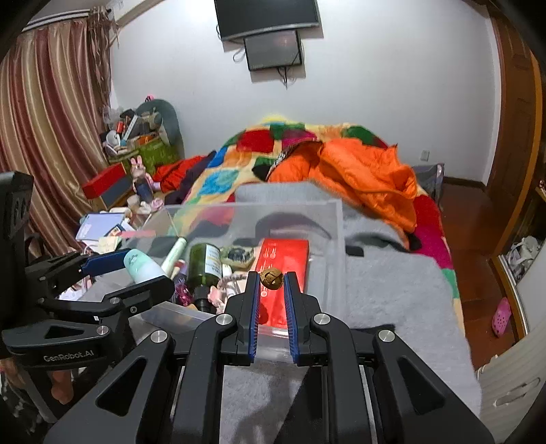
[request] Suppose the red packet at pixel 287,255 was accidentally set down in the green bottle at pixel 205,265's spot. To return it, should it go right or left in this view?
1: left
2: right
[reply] 2: right
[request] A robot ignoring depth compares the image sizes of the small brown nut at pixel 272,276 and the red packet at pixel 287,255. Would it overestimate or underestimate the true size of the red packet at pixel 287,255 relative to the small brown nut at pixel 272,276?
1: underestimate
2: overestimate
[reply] 1: underestimate
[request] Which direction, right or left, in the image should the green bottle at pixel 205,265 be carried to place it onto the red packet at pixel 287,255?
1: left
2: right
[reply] 2: right
